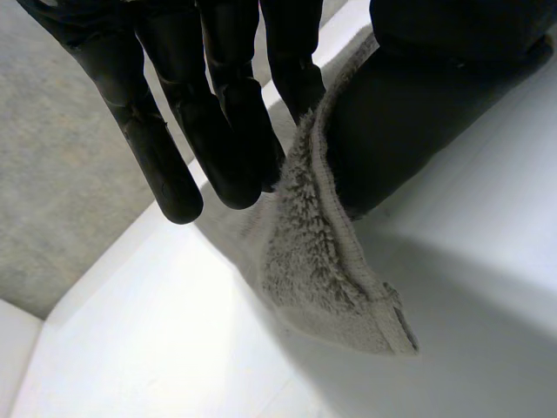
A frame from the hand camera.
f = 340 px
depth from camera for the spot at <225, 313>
About 29.2 centimetres
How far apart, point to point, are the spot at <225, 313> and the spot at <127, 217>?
About 42.0 centimetres
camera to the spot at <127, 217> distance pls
About 63.1 centimetres
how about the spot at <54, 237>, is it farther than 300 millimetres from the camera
Yes
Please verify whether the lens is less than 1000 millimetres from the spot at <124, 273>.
Yes
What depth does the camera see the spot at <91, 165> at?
About 58.7 centimetres
